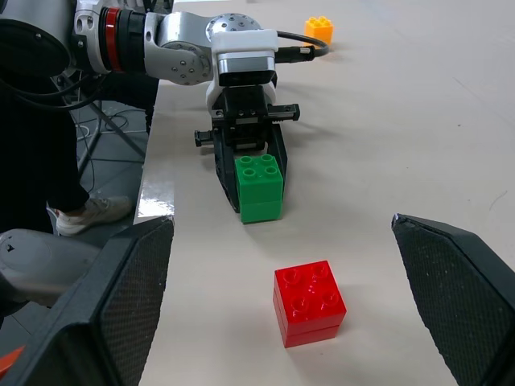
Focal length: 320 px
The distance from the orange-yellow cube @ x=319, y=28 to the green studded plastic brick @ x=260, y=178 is 31.2 cm.
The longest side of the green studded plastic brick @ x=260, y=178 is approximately 4.7 cm.
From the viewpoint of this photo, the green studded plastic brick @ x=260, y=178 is 21.8 cm away.
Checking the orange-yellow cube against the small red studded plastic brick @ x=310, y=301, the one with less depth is the small red studded plastic brick.
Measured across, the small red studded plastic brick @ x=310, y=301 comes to 3.1 cm.
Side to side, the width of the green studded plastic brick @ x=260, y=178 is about 3.1 cm.
